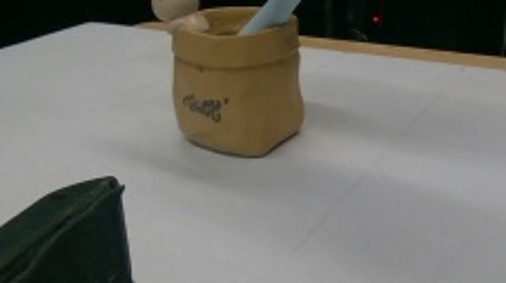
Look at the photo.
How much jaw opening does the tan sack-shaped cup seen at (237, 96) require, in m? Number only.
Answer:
0.075
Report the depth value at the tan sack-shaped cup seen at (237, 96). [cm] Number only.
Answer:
27.7
